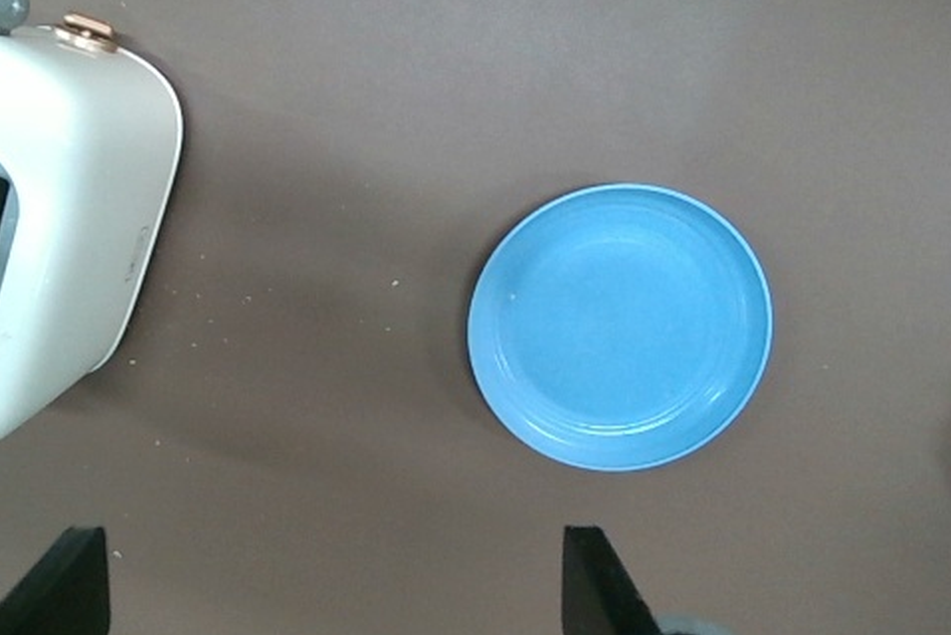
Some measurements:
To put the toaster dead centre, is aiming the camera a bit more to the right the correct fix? no
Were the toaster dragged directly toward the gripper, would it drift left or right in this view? right
